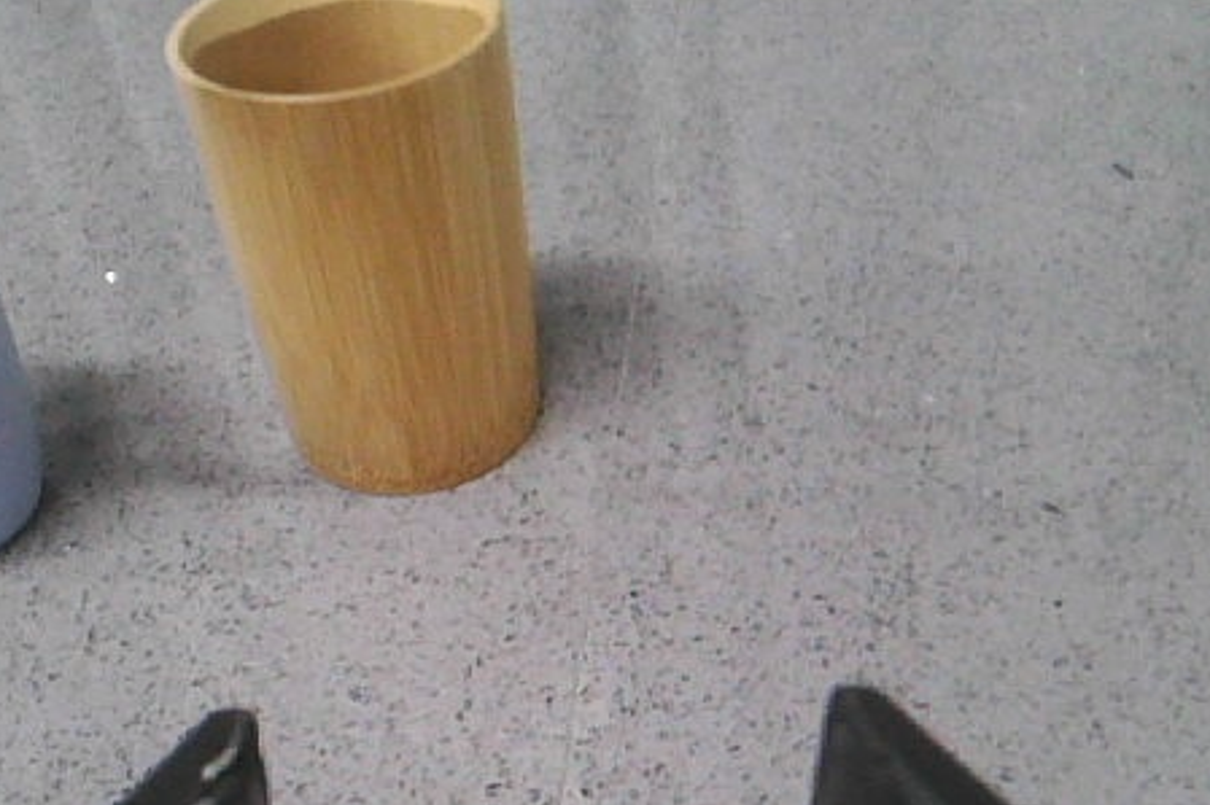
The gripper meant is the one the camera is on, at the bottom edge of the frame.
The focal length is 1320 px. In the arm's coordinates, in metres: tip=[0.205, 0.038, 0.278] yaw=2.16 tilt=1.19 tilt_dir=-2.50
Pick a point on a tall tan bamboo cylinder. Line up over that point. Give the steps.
Tall tan bamboo cylinder: pixel (357, 235)
Spot straight below the gripper: below the image
Offset right in the image ≈ -0.057 m
Offset up in the image ≈ 0.203 m
Image right, in the arm's axes = (cos(yaw), sin(yaw)) = (cos(2.16), sin(2.16)) = (-0.556, 0.831)
Image up, in the arm's axes = (-sin(yaw), cos(yaw)) = (-0.831, -0.556)
Move = offset right × image right + offset up × image up = -0.057 × (-0.556, 0.831) + 0.203 × (-0.831, -0.556) = (-0.137, -0.160) m
Target = tip + move = (0.205, 0.038) + (-0.137, -0.160) = (0.068, -0.122) m
Distance to move = √((-0.137)² + (-0.160)²) = 0.211 m
Lined up before the move (within 0.02 m)? 0.211 ≥ 0.02, so no
